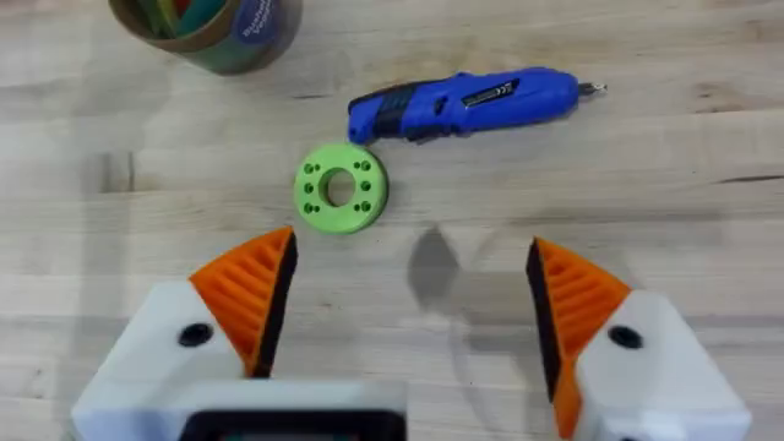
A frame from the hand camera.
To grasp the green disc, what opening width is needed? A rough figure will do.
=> Around 9 cm, I'd say.
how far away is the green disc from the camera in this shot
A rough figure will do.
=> Somewhere near 42 cm.
